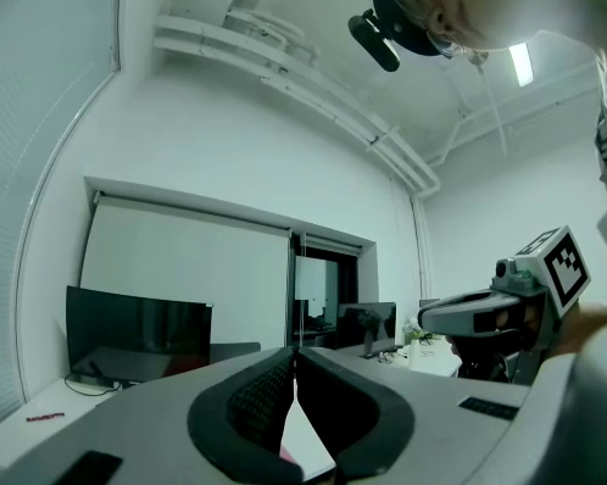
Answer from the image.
Prompt: Could you estimate how far the point at (416, 206) is from the camera?
Response: 2.72 meters

Prompt: which one closer to camera, the point at (419, 212) or the point at (268, 334)?
Response: the point at (268, 334)

Prompt: Estimate, in the real 3D scene, the distance from the point at (399, 213) to the point at (452, 291).
Response: 1.41 meters

Prompt: How far away does the point at (399, 213) sit from the point where this was shot?
Response: 2.37 meters

Prompt: distance camera the point at (452, 291)
Response: 2.23 meters

